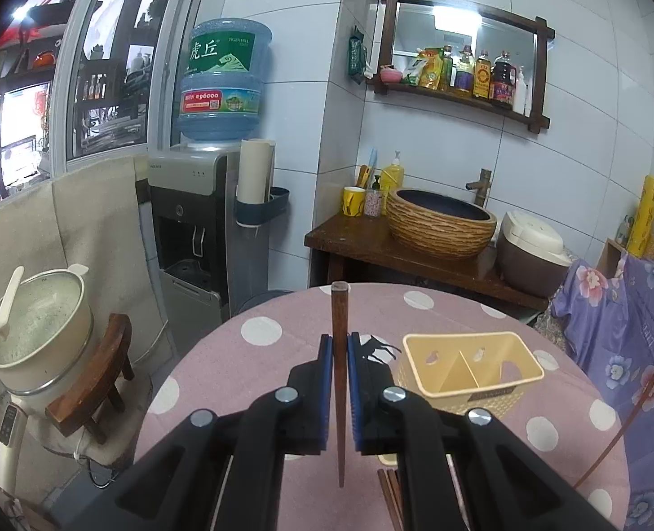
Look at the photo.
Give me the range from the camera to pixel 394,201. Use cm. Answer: ~81.0 centimetres.
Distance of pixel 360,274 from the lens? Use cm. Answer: ~90.4 centimetres.
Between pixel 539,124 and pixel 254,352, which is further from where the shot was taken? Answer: Pixel 539,124.
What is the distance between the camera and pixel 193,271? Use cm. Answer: ~85.8 centimetres.
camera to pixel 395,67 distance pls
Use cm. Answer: ~91.3 centimetres.
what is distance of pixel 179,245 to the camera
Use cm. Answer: ~81.1 centimetres.
